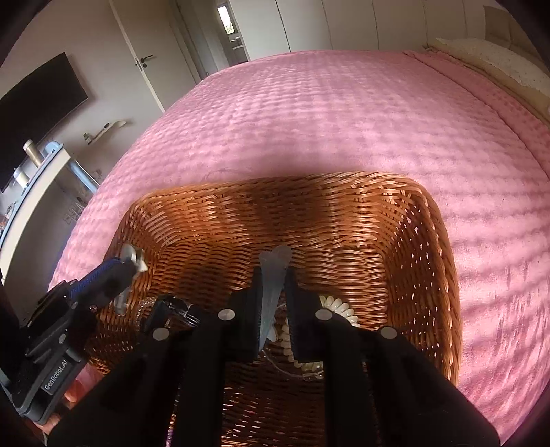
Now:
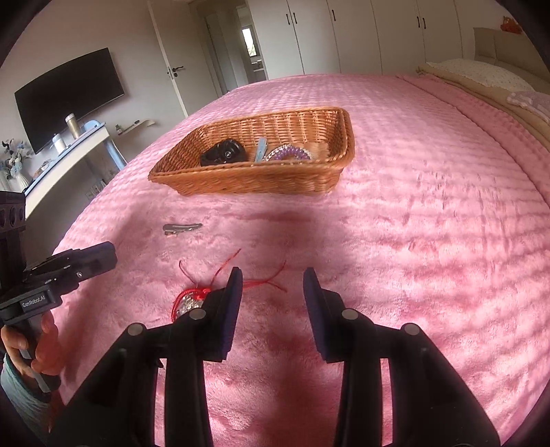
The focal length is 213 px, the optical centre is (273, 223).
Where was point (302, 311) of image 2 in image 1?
out of view
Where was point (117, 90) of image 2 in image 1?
[80, 95]
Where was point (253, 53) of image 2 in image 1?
[231, 31]
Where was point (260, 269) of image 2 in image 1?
out of view
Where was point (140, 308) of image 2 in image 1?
out of view
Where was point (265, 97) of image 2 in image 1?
[247, 90]
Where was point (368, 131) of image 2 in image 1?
[433, 194]
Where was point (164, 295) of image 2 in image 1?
out of view
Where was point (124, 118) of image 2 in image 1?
[92, 124]
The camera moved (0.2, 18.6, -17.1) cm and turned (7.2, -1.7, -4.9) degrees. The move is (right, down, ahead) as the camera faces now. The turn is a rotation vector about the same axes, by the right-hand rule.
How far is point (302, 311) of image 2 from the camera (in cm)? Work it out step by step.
Match in image 1: out of view, so can't triangulate
Estimated depth ≈ 15.5 cm
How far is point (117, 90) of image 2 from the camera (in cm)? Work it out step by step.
Match in image 1: (80, 95)
Lens distortion: too large to triangulate
Estimated depth ≈ 116.6 cm
